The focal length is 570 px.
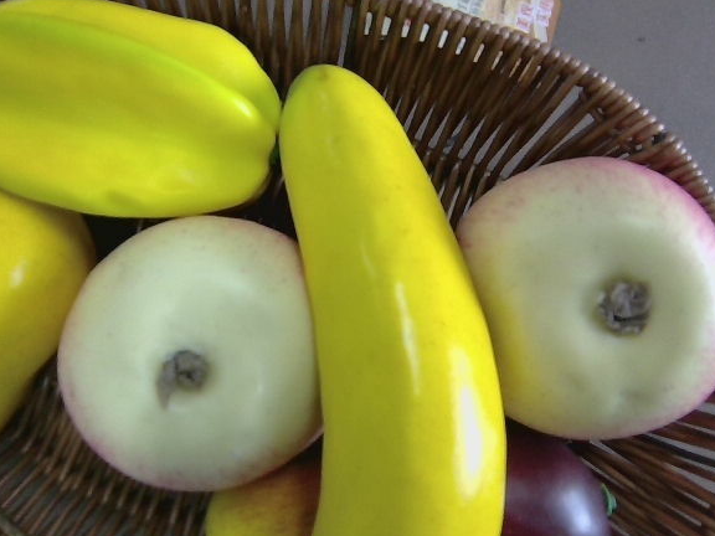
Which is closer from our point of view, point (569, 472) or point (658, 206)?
point (658, 206)

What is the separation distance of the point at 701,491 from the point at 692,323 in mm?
82

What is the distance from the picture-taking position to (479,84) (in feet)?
0.62

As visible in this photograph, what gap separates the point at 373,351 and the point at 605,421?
6.5cm

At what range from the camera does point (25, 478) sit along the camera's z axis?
20.1 cm

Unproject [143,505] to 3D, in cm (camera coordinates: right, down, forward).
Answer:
(-7.6, 8.5, 20.7)

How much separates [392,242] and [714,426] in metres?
0.13

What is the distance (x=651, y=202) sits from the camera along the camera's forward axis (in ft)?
0.46

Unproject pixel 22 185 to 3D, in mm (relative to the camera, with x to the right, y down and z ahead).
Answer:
(-89, -22, 155)

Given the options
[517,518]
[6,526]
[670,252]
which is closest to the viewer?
[670,252]

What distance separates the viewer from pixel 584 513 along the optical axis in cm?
15.9

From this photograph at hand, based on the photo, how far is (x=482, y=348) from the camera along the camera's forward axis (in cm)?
13.0

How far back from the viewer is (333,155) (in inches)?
5.64

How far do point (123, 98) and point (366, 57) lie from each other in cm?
8.0

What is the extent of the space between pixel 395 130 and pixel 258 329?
0.207 ft

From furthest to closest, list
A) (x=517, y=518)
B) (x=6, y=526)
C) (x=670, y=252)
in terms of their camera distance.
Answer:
(x=6, y=526)
(x=517, y=518)
(x=670, y=252)

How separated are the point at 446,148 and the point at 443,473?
0.423ft

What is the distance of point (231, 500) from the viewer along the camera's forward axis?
16.2 centimetres

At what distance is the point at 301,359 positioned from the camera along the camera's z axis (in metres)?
0.14

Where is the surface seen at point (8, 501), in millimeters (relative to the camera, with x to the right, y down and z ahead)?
(-115, 77, 193)

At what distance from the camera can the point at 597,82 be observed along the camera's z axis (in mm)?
177

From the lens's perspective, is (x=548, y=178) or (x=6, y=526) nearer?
(x=548, y=178)

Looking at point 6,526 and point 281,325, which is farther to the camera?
point 6,526
